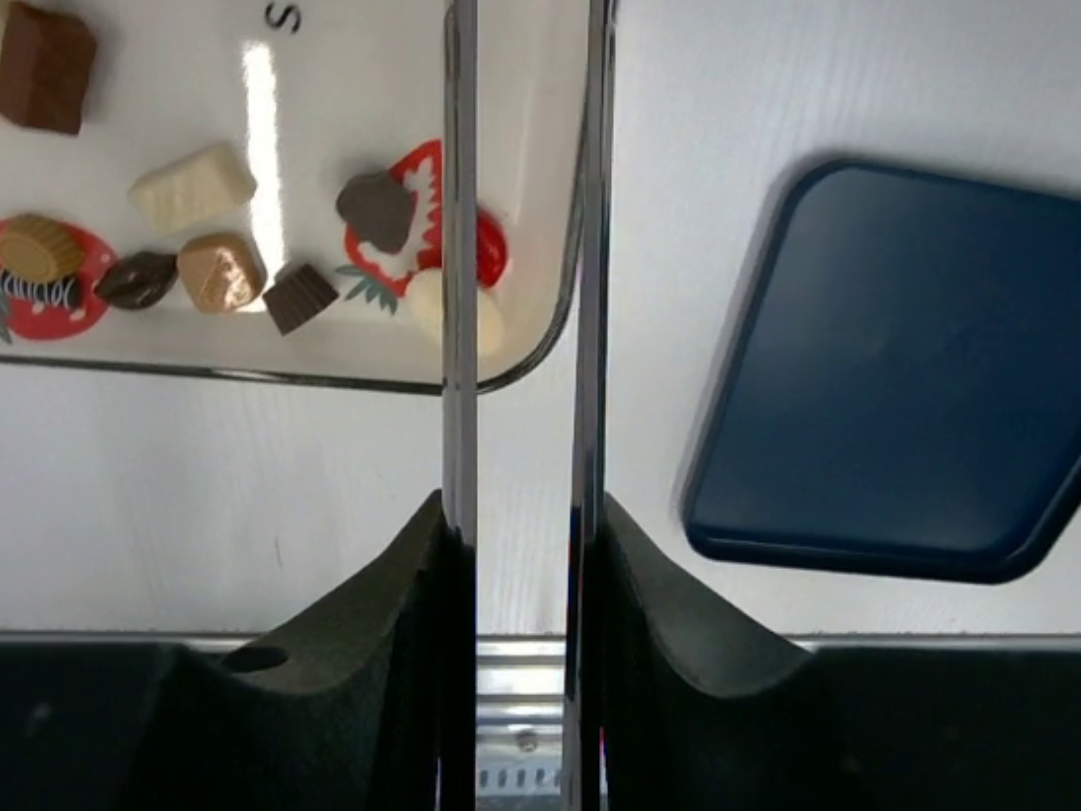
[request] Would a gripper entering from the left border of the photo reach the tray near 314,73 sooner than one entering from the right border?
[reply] Yes.
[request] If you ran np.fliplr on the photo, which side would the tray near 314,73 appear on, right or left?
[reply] Right.
